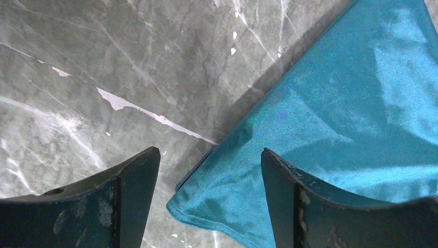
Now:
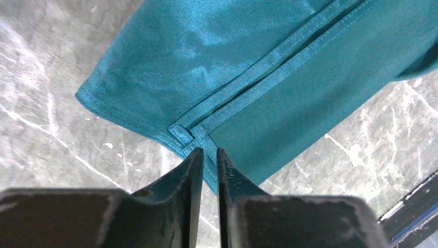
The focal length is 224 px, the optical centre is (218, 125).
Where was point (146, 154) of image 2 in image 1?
[202, 238]
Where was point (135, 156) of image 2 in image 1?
[194, 241]
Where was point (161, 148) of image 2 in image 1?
[213, 232]
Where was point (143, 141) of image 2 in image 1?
[199, 230]
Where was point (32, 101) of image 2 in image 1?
hidden
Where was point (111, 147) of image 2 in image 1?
[176, 236]
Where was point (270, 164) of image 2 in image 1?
hidden
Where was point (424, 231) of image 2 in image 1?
out of view
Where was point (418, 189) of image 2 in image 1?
out of view
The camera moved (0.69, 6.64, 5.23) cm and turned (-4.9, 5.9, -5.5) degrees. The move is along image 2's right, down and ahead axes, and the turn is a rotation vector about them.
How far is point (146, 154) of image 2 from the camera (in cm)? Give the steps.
In image 1: (202, 238)
Lens distortion: small
Corrected for the turn = (202, 238) rotated by (4.9, -5.9, 5.5) degrees = (170, 213)
Shift in y = 213 − 154 = 59 px
Pixels from centre = 213 − 125 = 88 px
Depth = (focal length × move down − pixels from centre × move ahead) ÷ shift = (224 × 6.64 − 88 × 5.23) ÷ 59 = (1487.36 − 460.24) ÷ 59 = 1027.12 ÷ 59 = 17.4 cm
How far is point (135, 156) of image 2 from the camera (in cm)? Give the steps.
In image 1: (194, 241)
Lens distortion: small
Corrected for the turn = (194, 241) rotated by (4.9, -5.9, 5.5) degrees = (162, 216)
Shift in y = 216 − 156 = 60 px
Pixels from centre = 216 − 125 = 91 px
Depth = (focal length × move down − pixels from centre × move ahead) ÷ shift = (224 × 6.64 − 91 × 5.23) ÷ 60 = (1487.36 − 475.93) ÷ 60 = 1011.43 ÷ 60 = 16.9 cm
